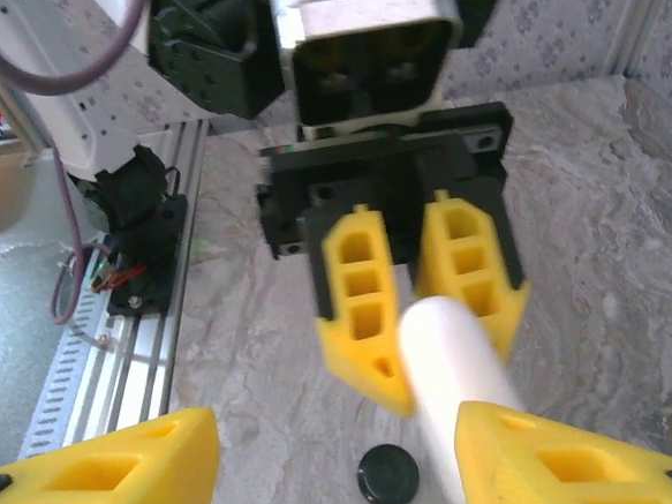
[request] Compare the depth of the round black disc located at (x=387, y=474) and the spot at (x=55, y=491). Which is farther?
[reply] the round black disc located at (x=387, y=474)
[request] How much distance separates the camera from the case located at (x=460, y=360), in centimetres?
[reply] 11.1 centimetres
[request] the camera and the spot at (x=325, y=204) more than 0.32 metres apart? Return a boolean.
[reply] false
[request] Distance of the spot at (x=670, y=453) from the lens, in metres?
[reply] 0.357 metres
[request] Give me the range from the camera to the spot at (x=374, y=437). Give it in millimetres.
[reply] 389 millimetres
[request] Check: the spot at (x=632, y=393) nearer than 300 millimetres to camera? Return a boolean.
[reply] false
